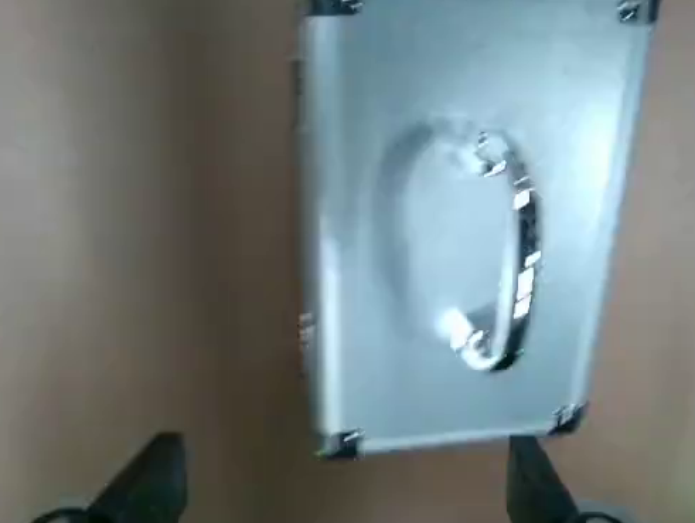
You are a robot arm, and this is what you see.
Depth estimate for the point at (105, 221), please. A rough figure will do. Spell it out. three hundred ninety-three millimetres
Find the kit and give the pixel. (469, 200)
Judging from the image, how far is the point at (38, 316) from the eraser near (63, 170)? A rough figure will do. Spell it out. no eraser visible
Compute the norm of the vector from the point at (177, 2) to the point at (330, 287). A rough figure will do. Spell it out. two hundred seventeen millimetres
